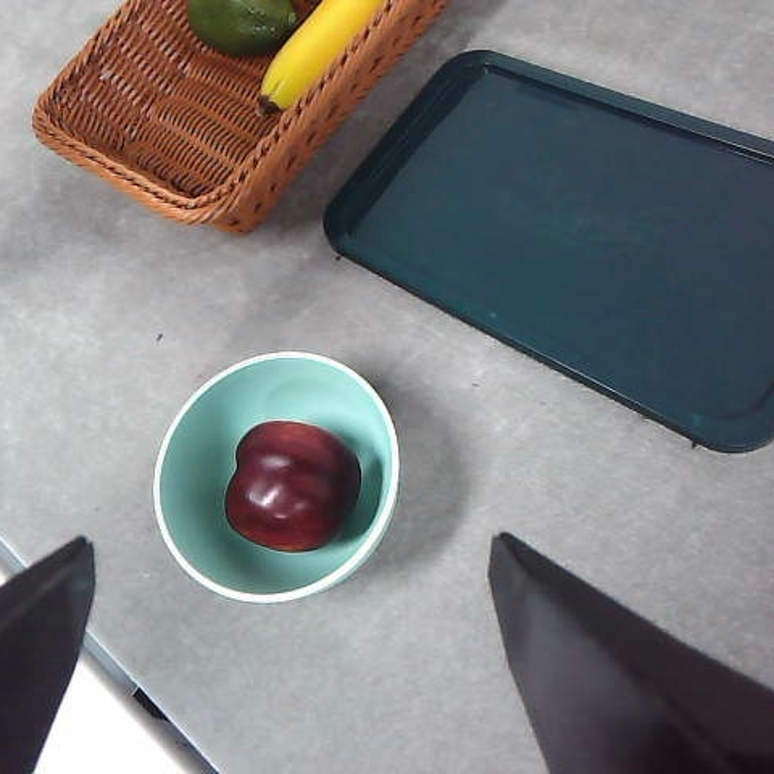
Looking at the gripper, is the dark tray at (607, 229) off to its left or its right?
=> right
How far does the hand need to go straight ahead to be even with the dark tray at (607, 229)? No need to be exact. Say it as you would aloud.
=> twenty-nine centimetres
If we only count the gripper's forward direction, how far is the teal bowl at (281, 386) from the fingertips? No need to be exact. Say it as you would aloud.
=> twenty-four centimetres
